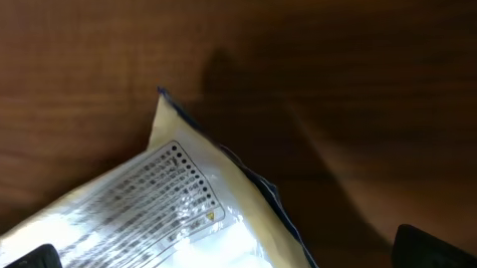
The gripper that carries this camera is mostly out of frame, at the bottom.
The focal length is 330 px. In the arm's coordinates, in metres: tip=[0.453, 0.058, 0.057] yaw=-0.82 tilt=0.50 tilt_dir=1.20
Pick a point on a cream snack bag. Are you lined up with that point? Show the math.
Cream snack bag: at (174, 237)
Where the gripper would land: (239, 231)
Gap right in the picture ≈ -0.028 m
Gap up in the picture ≈ -0.004 m
Picture right, in the arm's axes = (cos(yaw), sin(yaw)) = (cos(-0.82), sin(-0.82)) = (0.682, -0.731)
Picture up, in the arm's axes = (-sin(yaw), cos(yaw)) = (0.731, 0.682)
Move = gap right × picture right + gap up × picture up = -0.028 × (0.682, -0.731) + (-0.004) × (0.731, 0.682) = (-0.022, 0.018) m
Target = tip + move = (0.453, 0.058) + (-0.022, 0.018) = (0.431, 0.076) m
Length of the move = √((-0.022)² + 0.018²) = 0.028 m
Lined up (within 0.02 m)? 0.028 ≥ 0.02, so no
